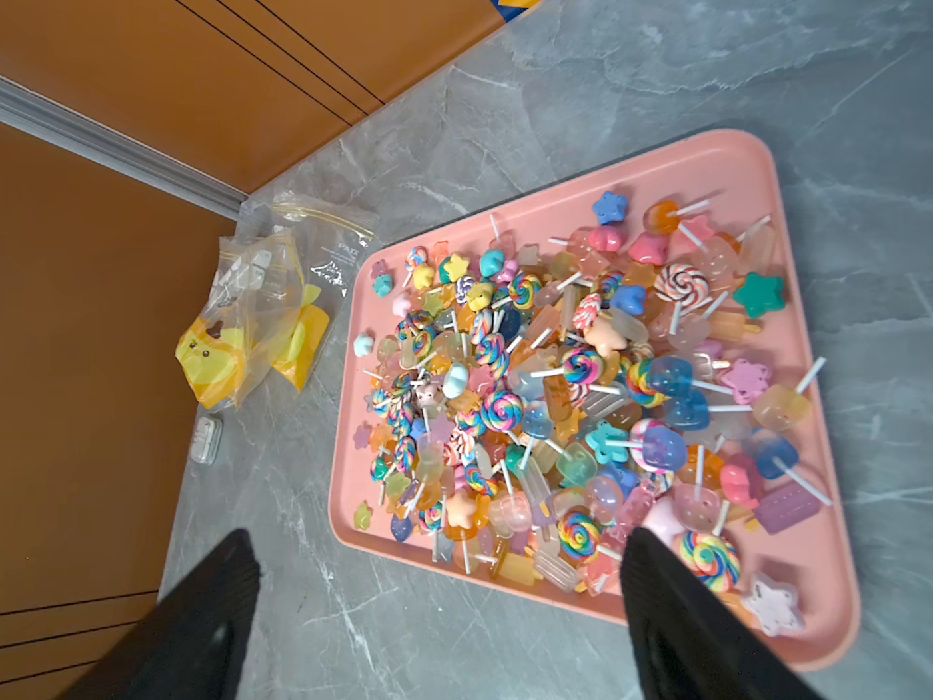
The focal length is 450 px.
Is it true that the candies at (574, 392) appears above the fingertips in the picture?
yes
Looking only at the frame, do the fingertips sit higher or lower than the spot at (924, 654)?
higher
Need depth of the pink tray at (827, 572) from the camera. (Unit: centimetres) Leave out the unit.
20.5
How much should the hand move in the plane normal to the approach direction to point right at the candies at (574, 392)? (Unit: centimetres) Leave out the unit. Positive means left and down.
(-8.2, +8.4)
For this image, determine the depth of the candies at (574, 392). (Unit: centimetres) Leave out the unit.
27.5
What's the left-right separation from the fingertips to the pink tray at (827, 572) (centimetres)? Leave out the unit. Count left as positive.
-17.7
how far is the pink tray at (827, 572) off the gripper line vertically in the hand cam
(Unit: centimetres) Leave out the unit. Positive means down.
+10.9
